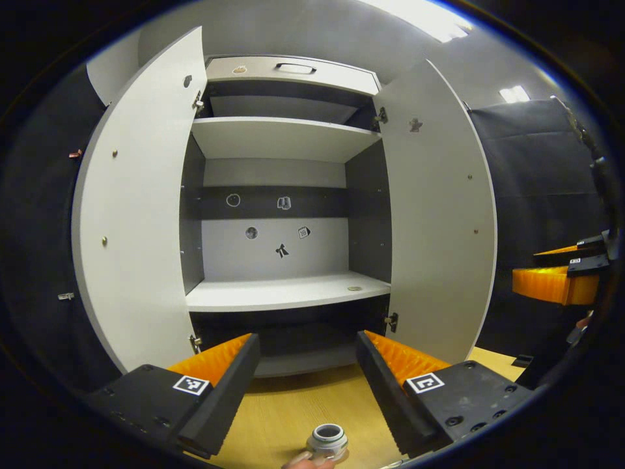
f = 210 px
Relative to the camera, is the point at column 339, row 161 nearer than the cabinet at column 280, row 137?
No
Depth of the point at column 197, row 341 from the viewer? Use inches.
About 12.8 inches
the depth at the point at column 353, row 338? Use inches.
About 21.8 inches
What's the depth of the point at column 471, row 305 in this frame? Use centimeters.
About 25.4 centimeters
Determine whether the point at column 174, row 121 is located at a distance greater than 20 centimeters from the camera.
Yes
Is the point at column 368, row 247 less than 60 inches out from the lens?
Yes
